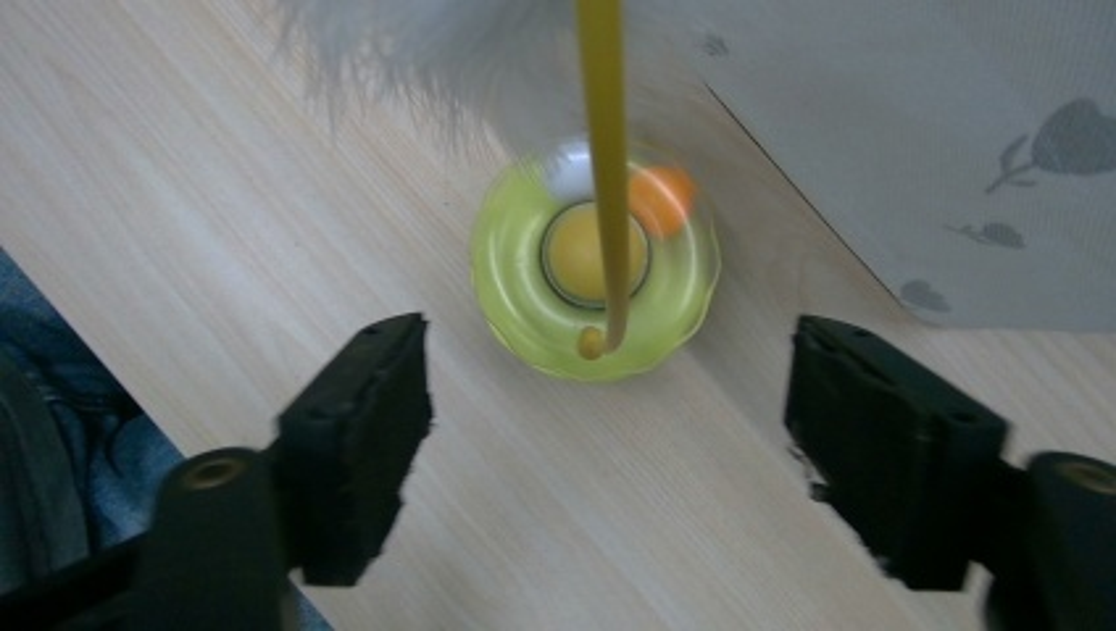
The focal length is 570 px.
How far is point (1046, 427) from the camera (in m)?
0.247
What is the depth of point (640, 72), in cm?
24.9
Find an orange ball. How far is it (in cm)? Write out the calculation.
Location: (661, 185)
Opposite edges: (663, 166), (663, 237)
Span in the image = 237 - 166 = 71 px
Physical span ~ 2.6 cm
Distance from the camera = focal length * physical span / span in the image = 570 * 2.6 / 71 = 20.9 cm
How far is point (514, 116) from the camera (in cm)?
24.8
